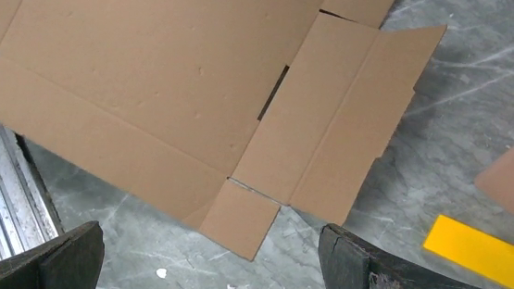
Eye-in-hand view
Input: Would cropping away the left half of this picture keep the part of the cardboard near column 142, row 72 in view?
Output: no
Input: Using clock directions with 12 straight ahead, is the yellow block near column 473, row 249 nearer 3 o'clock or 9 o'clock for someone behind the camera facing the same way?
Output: 3 o'clock
